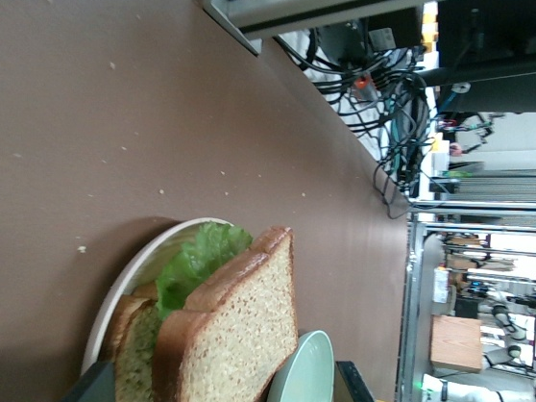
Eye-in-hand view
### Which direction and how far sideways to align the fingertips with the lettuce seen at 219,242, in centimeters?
1.2 cm left.

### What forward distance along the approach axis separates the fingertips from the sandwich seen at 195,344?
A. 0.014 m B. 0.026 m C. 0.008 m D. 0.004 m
B

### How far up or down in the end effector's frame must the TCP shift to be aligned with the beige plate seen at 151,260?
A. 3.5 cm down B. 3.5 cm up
B

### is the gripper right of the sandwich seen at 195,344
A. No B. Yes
B

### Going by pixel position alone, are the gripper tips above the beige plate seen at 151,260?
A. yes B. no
B

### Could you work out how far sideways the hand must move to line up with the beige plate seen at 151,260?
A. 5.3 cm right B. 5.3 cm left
B

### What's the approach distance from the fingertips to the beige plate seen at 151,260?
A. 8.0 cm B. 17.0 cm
A

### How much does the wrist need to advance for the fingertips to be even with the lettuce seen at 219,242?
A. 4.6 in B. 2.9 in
A

